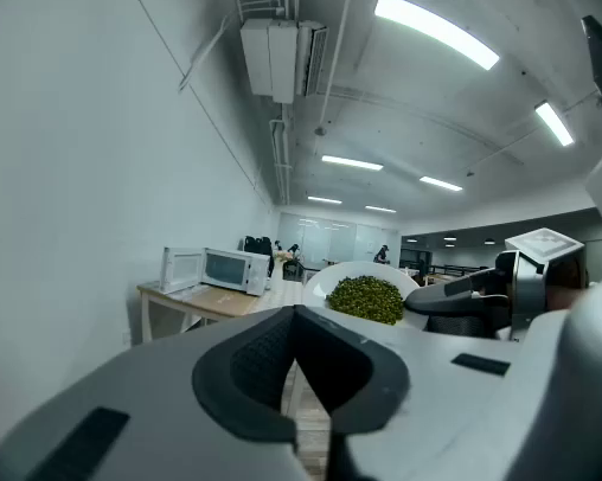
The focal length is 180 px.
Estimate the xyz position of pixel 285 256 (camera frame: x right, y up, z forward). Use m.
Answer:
(-0.118, -0.121, 1.330)

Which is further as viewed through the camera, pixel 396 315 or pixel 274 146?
pixel 274 146

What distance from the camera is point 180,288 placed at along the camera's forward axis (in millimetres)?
885

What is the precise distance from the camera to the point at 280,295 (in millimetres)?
1263

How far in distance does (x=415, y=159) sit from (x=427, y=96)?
2.151 metres

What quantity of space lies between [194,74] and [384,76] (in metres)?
2.244

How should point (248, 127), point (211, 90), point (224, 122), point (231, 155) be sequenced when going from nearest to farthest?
point (211, 90), point (224, 122), point (231, 155), point (248, 127)

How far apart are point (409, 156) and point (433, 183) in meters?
0.896

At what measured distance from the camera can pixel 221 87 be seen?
1.251 meters

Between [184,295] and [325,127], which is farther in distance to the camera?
[325,127]

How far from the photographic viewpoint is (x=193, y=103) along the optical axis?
995mm

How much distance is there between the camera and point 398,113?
2445 millimetres

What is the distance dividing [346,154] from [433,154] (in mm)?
2071

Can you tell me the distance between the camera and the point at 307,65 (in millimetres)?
1320

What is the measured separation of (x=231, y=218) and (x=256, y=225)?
164.1cm

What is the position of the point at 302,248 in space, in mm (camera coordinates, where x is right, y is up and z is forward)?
(61, -259, 5953)

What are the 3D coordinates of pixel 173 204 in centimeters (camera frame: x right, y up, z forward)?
(-94.4, 25.3, 112.5)

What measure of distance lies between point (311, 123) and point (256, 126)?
1221mm

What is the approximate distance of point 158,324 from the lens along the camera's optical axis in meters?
1.082

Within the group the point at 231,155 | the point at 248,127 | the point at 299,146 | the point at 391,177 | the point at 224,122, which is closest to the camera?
the point at 224,122

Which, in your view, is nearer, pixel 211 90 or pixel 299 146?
pixel 211 90

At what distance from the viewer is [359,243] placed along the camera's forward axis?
590.3 centimetres

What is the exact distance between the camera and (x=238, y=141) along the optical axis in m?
2.056
